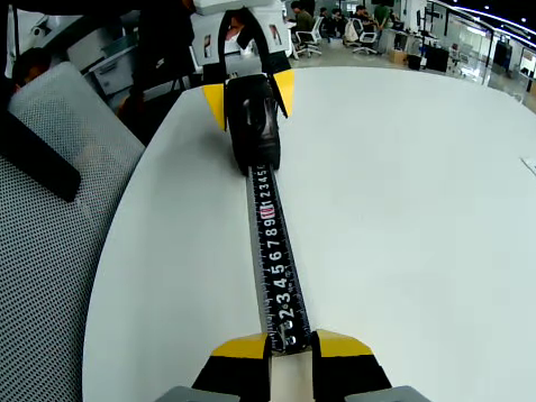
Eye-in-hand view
Any idea how wide the tape measure is?
approximately 0.024 m
What is the depth value of the tape measure?
approximately 0.140 m
